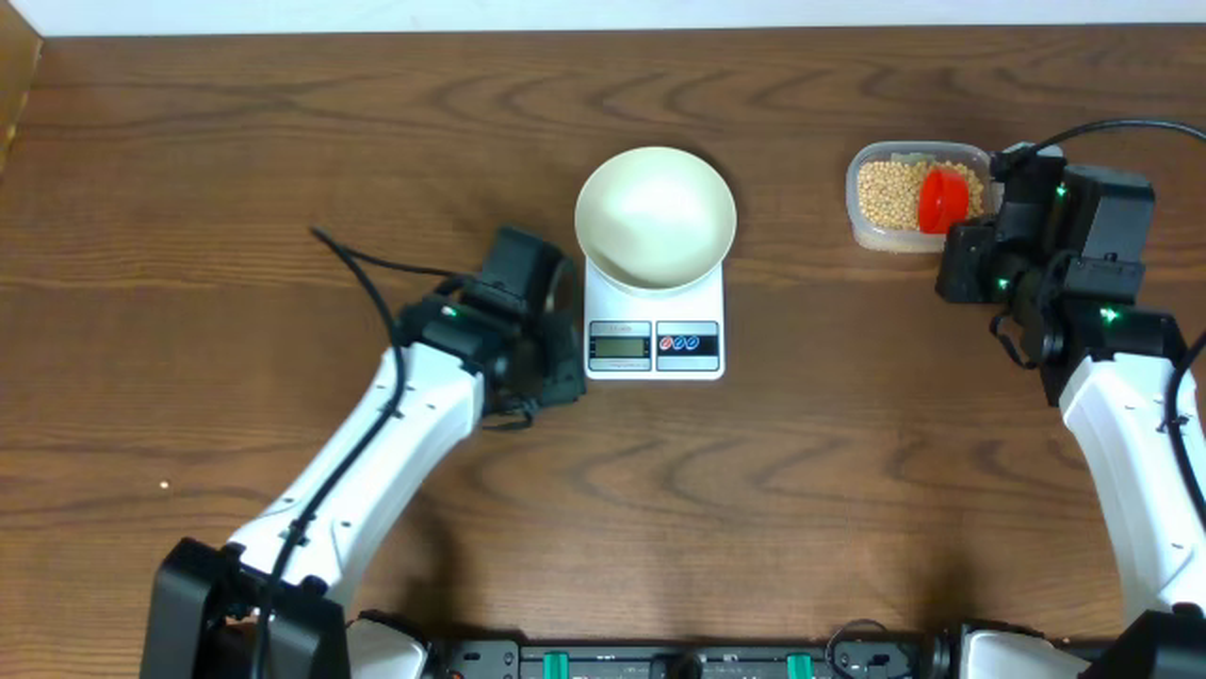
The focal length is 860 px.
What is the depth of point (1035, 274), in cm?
64.4
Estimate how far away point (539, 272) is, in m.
0.65
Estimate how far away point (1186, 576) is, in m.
0.43
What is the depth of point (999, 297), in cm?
68.2
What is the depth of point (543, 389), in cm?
72.8
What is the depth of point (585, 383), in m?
0.73
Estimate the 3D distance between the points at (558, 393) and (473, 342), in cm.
18.5
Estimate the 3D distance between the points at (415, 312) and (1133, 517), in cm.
44.5
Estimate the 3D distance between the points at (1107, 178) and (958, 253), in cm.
13.3
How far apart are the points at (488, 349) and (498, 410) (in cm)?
19.7
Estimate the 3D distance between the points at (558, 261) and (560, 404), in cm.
15.1
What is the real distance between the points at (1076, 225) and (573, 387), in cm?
39.9
